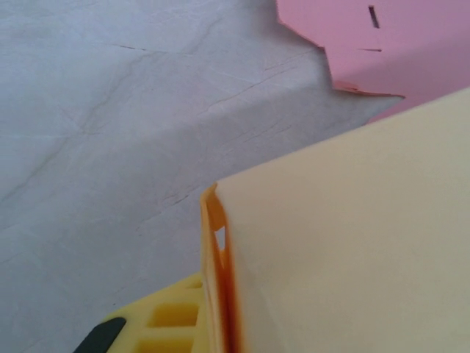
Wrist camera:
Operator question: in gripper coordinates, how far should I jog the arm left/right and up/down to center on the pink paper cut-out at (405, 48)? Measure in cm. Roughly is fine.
Move 12 cm right and 7 cm up.
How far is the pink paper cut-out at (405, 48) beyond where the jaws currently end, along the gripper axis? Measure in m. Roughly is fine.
Still 0.15 m.
